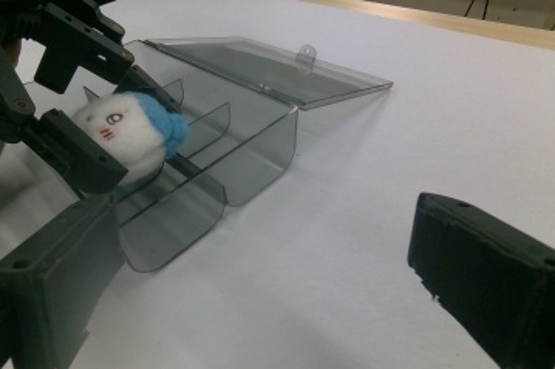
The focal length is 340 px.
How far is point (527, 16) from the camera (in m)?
1.098
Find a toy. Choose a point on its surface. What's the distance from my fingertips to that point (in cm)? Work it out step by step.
Where the fingertips would meet: at (260, 210), depth ≈ 11.2 cm
Toy: at (127, 132), depth ≈ 14.9 cm
Ahead = object depth − fingertip depth = 14.9 − 11.2 = 3.7 cm
Right of the fingertips ≈ -5.6 cm
Down from the fingertips ≈ -3.2 cm
Straight-line distance = √(ahead² + right² + down²) = √(3.7² + (-5.6)² + (-3.2)²) = 7.4 cm
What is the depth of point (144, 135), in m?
0.151
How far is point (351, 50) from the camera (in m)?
0.328
